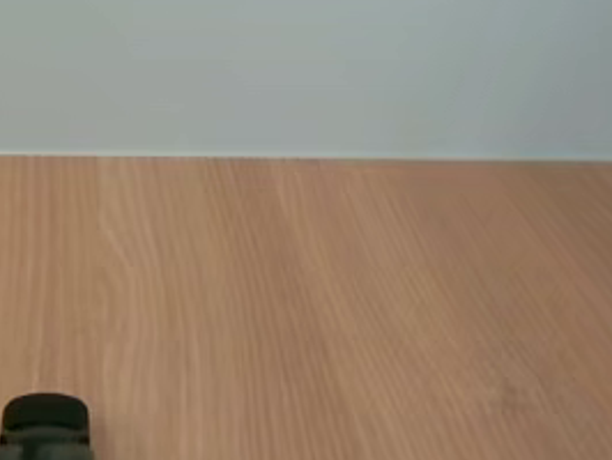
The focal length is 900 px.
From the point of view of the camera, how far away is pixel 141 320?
0.333m

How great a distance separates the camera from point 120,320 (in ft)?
1.087

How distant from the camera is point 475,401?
1.079 ft

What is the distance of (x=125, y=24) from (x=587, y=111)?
0.235m

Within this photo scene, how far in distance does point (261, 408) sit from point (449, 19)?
21.4 centimetres

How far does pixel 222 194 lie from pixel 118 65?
76 millimetres

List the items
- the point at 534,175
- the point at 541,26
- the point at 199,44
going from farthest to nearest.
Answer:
the point at 534,175 > the point at 541,26 > the point at 199,44

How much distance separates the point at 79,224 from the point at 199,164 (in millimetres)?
78

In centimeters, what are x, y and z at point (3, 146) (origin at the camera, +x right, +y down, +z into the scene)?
(-14.6, -4.1, 41.5)

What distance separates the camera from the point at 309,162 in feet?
1.480

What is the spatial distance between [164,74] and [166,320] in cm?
13.2

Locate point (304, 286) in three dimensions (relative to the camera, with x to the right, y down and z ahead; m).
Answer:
(-0.002, 0.023, 0.368)

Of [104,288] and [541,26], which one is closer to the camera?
[104,288]

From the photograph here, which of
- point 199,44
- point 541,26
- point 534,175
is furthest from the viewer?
point 534,175

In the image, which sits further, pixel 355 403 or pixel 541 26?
pixel 541 26

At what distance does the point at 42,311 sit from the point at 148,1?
0.489 ft

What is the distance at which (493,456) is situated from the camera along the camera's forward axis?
308 mm

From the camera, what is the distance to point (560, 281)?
0.398m

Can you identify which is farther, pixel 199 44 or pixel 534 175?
pixel 534 175

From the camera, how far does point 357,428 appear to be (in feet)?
1.006

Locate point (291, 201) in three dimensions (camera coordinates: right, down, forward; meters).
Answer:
(-0.008, -0.013, 0.420)

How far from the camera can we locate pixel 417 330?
0.356 metres

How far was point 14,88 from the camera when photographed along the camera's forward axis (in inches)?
15.70
